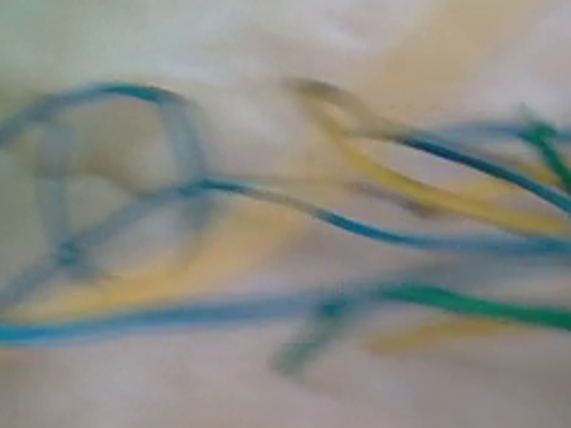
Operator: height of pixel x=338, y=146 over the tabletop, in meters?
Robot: 0.000 meters
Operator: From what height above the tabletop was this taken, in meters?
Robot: 0.168 meters
